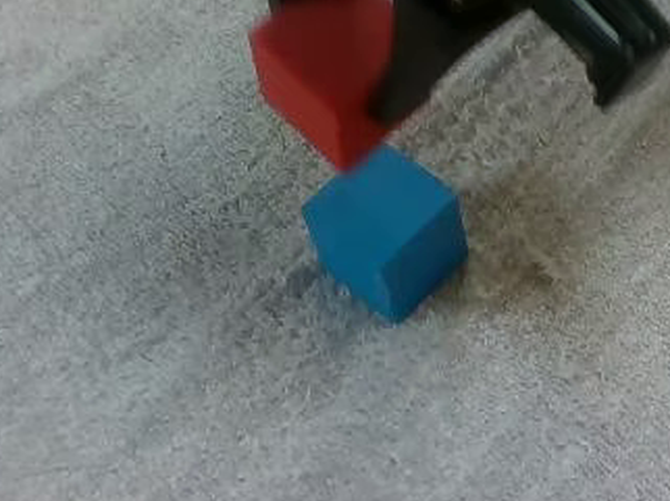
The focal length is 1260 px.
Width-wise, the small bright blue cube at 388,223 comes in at 53 mm.
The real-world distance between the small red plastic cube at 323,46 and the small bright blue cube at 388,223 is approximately 81 mm.
